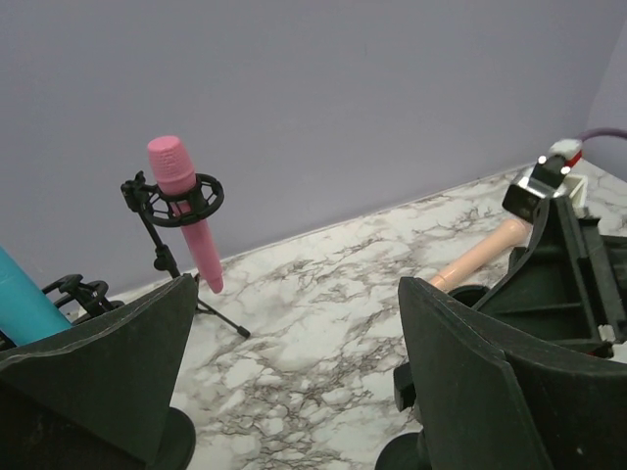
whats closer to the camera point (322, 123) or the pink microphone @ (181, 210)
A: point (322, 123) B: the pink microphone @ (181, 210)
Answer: B
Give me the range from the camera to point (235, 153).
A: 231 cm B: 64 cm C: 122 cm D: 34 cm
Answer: B
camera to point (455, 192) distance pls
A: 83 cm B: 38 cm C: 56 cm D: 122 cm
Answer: A
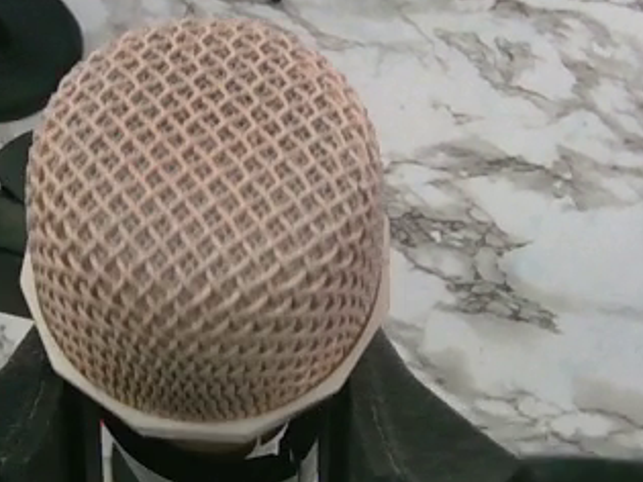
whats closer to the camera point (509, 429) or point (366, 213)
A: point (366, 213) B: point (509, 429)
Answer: A
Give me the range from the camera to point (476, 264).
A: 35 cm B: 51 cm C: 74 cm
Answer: B
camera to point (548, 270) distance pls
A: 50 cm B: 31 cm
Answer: A
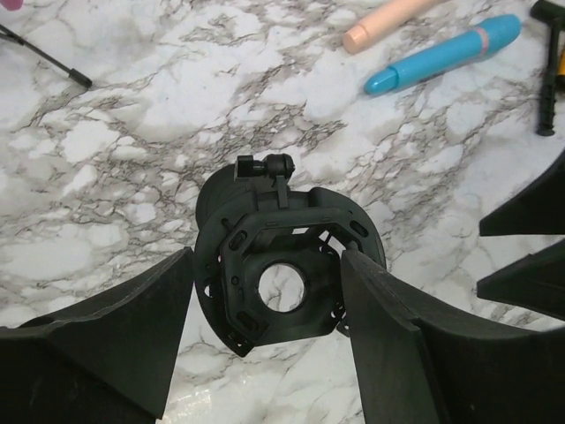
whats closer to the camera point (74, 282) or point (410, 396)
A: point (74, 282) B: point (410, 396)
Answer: B
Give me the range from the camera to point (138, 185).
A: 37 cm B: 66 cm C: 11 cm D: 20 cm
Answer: A
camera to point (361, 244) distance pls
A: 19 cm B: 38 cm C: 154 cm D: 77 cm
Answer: A
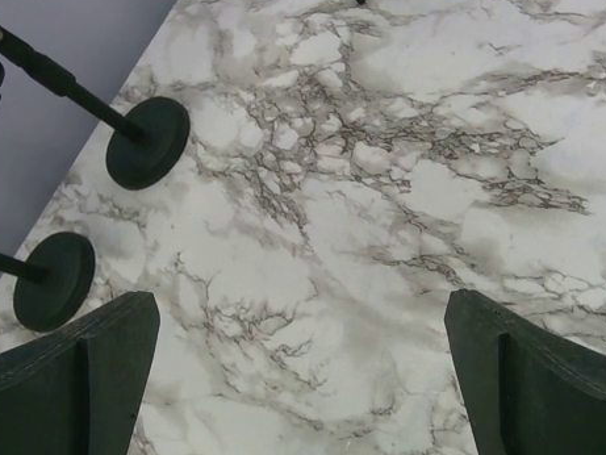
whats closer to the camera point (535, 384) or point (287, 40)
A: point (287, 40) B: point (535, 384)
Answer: B
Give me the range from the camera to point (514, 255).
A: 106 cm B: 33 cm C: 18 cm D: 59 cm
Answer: B
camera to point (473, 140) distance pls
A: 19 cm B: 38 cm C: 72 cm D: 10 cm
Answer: B
